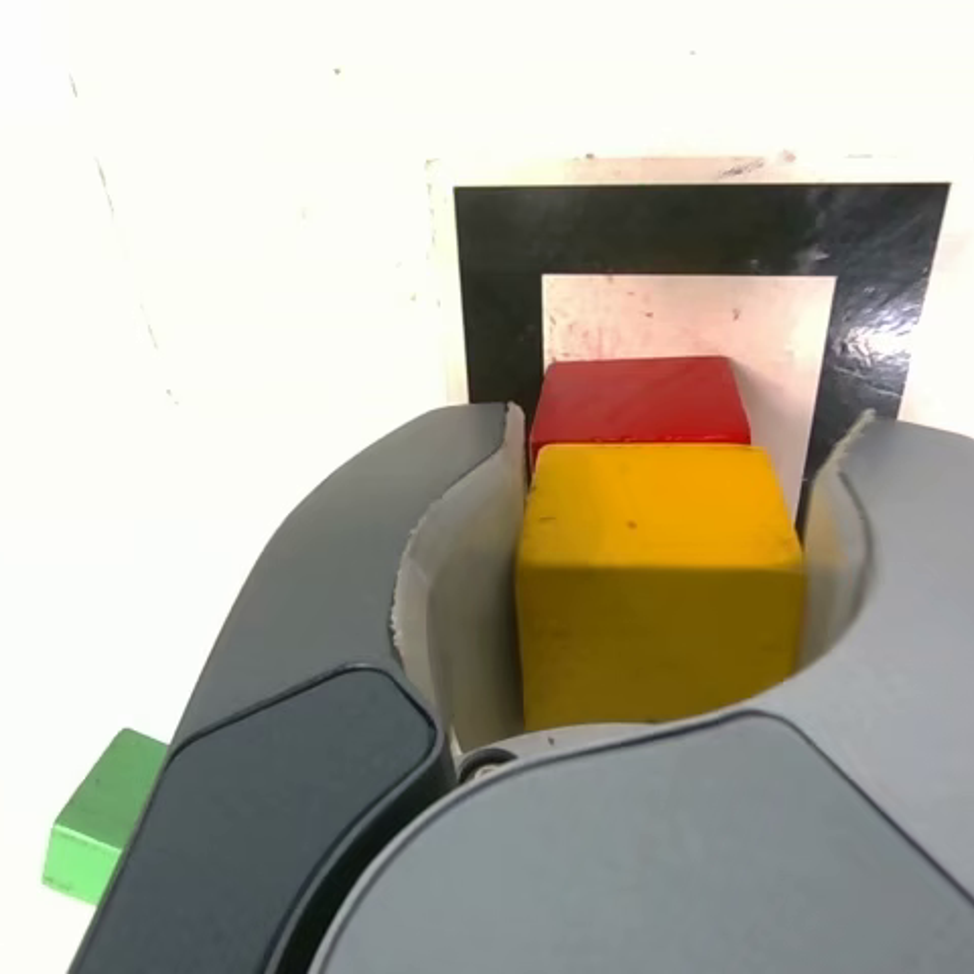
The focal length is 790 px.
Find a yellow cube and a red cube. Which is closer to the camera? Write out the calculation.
Yellow cube: pixel (660, 577), depth ≈ 10.7 cm
Red cube: pixel (642, 398), depth ≈ 15.6 cm
Depths: 10.7 < 15.6
Closer: yellow cube
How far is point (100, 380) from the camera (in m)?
0.201
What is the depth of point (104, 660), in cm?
25.7
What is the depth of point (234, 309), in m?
0.185
